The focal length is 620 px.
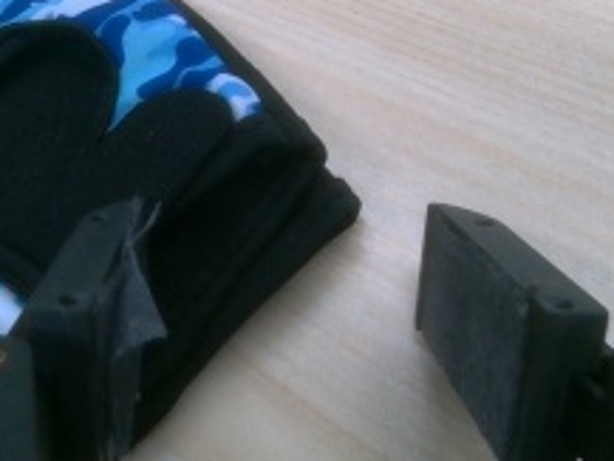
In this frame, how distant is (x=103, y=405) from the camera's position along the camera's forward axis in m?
0.068

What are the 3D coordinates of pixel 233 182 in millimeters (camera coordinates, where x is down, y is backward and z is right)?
(-8, -96, -12)

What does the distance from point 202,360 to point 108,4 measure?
71 millimetres

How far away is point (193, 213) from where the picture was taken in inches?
3.74

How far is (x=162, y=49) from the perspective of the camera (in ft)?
0.346

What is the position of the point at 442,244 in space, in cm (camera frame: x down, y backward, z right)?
(0.2, -9.1, 1.9)

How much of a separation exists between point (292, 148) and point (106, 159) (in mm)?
30

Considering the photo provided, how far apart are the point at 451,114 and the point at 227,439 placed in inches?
3.17

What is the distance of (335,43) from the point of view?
146 millimetres

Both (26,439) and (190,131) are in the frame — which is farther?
(190,131)

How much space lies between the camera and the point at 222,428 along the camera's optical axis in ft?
0.378

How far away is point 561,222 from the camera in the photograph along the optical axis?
4.84 inches

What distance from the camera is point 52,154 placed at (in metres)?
0.098

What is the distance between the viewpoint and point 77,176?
0.095m

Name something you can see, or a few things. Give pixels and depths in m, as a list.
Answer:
- glove [55,134]: 0.100 m

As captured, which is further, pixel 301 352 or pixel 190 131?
pixel 301 352

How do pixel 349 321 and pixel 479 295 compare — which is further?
pixel 349 321
